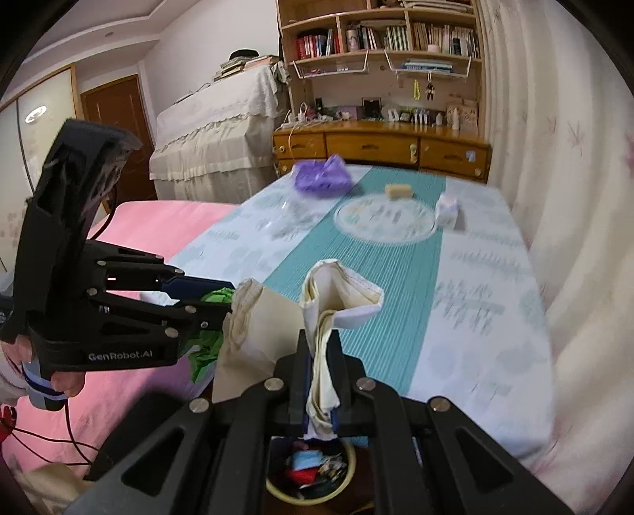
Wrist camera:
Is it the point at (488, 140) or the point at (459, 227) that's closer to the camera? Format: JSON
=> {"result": "point at (459, 227)"}
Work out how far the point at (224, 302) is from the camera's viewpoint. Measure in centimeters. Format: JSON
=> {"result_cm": 15.3}
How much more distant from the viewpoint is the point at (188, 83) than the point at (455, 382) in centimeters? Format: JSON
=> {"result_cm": 147.1}
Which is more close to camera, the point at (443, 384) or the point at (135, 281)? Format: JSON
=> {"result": "point at (135, 281)"}
